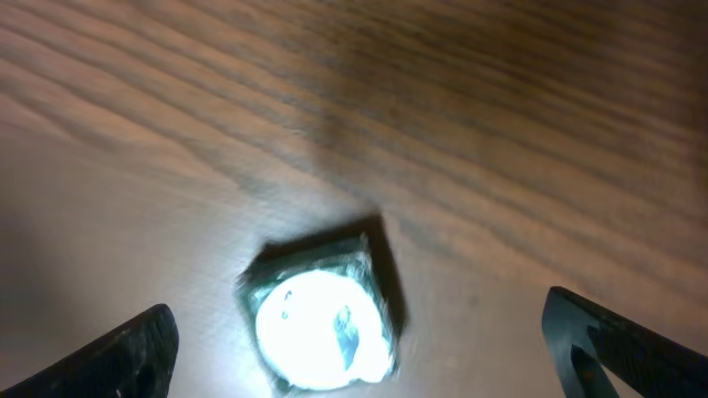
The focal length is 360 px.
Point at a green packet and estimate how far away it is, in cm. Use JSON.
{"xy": [308, 292], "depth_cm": 15.4}
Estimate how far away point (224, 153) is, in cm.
16.9
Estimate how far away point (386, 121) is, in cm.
16.2
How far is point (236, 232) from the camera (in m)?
0.177
